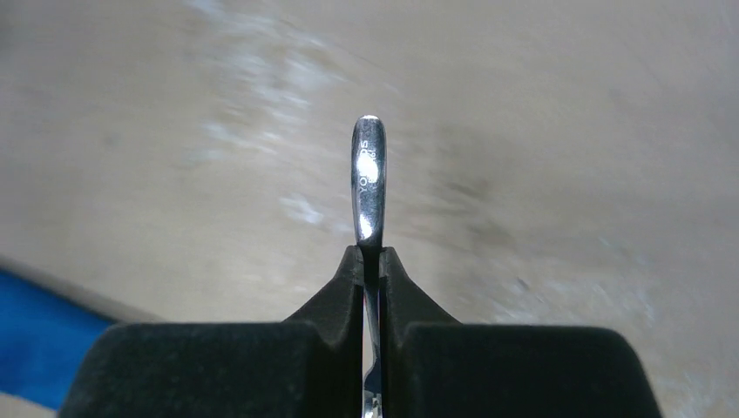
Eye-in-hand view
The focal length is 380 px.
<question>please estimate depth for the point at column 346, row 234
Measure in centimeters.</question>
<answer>I'd estimate 21.6 cm.</answer>
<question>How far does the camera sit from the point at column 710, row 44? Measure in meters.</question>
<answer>Roughly 0.165 m.</answer>
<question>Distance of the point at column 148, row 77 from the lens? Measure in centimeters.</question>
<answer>The depth is 23.0 cm.</answer>
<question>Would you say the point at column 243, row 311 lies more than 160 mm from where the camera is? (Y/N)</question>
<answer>Y</answer>
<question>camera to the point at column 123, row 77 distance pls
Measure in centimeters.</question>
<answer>The depth is 23.3 cm.</answer>
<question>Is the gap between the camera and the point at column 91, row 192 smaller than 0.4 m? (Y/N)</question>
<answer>Y</answer>
